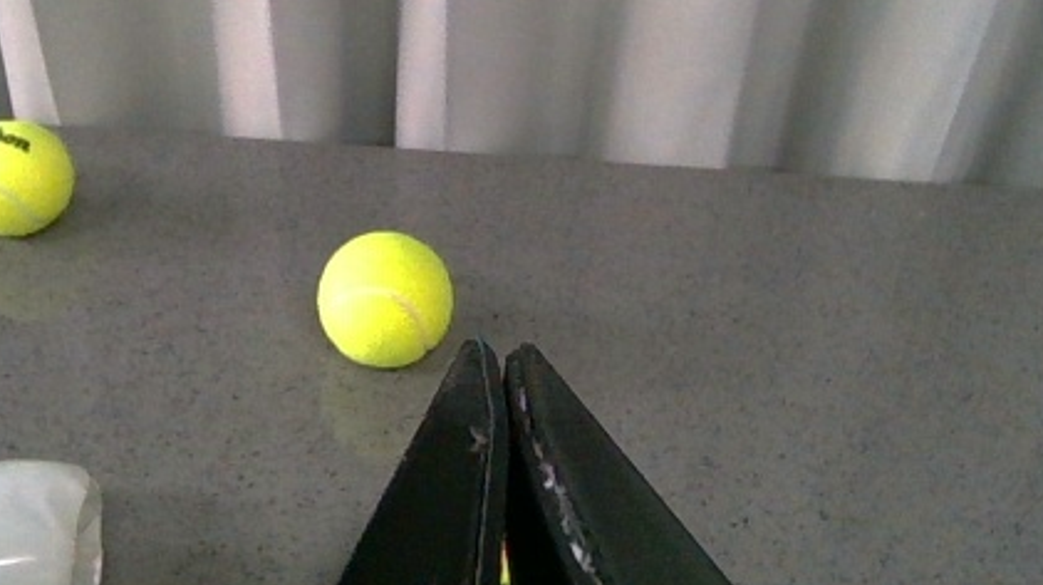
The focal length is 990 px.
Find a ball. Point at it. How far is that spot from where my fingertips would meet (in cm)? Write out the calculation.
Where the fingertips would meet: at (475, 370), depth ≈ 10.0 cm
Ball: at (13, 174), depth ≈ 56.1 cm
Ahead = object depth - fingertip depth = 56.1 - 10.0 = 46.1 cm
Right of the fingertips ≈ -22.7 cm
Down from the fingertips ≈ -0.8 cm
Straight-line distance = √(ahead² + right² + down²) = √(46.1² + (-22.7)² + (-0.8)²) = 51.4 cm
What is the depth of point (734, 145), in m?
0.708
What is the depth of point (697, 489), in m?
0.443
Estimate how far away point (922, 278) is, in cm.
58.8
